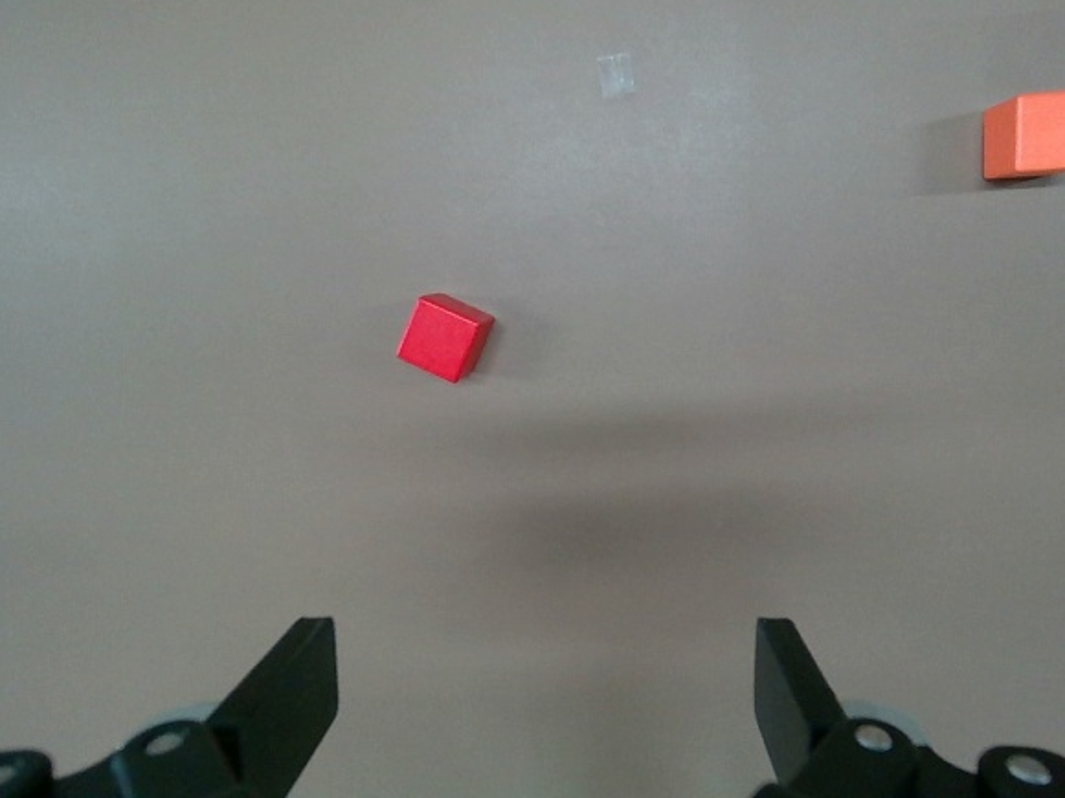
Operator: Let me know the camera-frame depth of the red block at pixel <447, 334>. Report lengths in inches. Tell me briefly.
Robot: Close to 19.9 inches.
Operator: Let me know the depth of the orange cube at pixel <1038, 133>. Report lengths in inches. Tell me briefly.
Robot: Close to 18.4 inches.
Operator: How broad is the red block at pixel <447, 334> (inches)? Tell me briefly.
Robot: That'd be about 2.1 inches.
